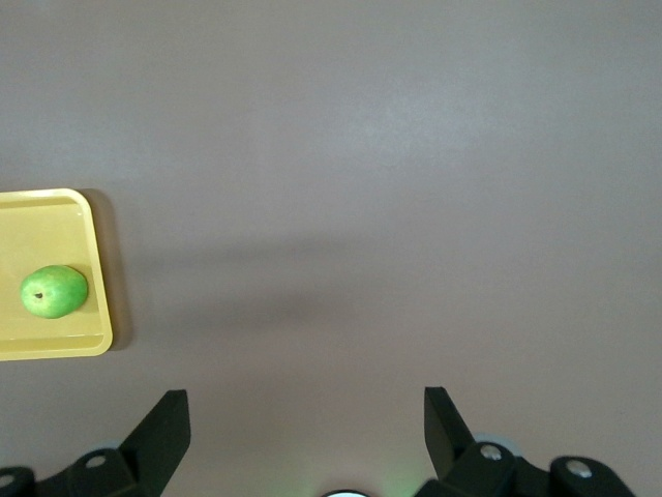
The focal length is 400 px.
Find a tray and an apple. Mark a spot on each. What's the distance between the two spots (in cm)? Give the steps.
Tray: pixel (47, 223), depth ≈ 62.0 cm
Apple: pixel (52, 290), depth ≈ 57.2 cm
Offset across the image ≈ 10.9 cm
Depth offset = 62.0 - 57.2 = 4.8 cm
Distance = √(offset across the image² + depth offset²) = √(10.9² + 4.8²) = 11.9 cm
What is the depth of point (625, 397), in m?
0.634
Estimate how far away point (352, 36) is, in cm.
55.3
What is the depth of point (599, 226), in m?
0.585
